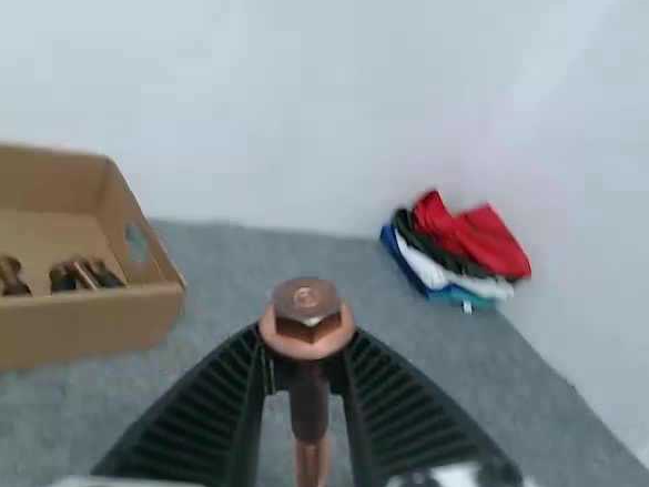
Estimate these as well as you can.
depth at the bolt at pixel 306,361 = 111 mm
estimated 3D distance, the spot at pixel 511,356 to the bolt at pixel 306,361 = 623 mm
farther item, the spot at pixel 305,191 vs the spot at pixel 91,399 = the spot at pixel 305,191
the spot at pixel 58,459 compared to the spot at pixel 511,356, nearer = the spot at pixel 58,459
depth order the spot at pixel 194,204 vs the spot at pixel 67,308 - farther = the spot at pixel 194,204
